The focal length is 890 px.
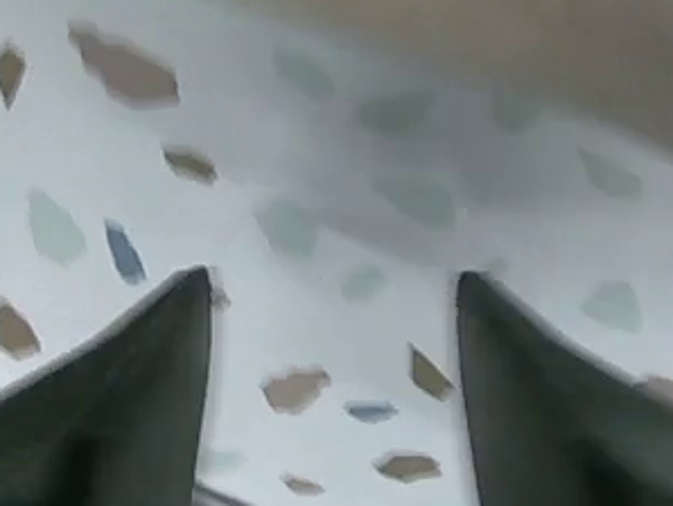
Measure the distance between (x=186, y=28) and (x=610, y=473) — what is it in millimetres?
103

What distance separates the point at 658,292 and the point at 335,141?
0.232 feet

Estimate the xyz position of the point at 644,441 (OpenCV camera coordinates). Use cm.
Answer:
(2.7, 1.7, 8.0)

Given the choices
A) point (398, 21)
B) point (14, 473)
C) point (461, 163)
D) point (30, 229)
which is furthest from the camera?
point (30, 229)

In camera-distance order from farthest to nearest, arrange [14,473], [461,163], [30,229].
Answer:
[30,229], [461,163], [14,473]

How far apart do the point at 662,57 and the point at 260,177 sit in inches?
2.89

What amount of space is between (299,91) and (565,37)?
0.148ft

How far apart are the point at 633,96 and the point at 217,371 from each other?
4.54 inches

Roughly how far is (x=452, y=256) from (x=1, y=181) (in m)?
0.090

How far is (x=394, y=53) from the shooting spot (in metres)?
0.143

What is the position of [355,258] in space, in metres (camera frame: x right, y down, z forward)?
(0.004, 0.001, 0.178)

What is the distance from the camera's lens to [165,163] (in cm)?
16.7

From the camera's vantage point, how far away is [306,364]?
0.671 feet

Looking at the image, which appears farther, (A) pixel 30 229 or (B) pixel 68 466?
(A) pixel 30 229

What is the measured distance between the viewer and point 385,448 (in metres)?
0.225

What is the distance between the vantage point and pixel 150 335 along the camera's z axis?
0.113 meters

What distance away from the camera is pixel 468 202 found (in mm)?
164

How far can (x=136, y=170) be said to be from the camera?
16.9 cm

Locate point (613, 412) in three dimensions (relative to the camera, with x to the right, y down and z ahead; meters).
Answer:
(0.027, 0.016, 0.089)

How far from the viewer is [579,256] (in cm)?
17.0

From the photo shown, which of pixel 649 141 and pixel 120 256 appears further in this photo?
pixel 120 256

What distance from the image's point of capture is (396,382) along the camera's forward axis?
0.673 feet

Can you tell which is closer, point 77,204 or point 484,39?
point 484,39
